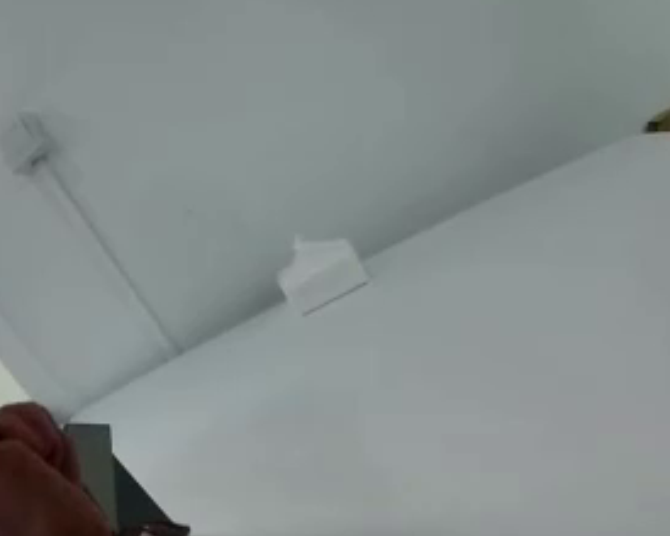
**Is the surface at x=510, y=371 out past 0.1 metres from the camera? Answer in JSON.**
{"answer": true}

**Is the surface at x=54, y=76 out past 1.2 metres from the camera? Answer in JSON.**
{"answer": false}

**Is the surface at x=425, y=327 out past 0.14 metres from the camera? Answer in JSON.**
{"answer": true}

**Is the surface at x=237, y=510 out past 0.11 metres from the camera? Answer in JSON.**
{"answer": true}

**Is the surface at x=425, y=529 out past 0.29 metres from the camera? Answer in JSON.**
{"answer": false}

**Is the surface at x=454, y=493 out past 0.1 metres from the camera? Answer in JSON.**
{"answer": true}

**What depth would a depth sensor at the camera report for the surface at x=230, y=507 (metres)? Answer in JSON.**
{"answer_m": 0.201}

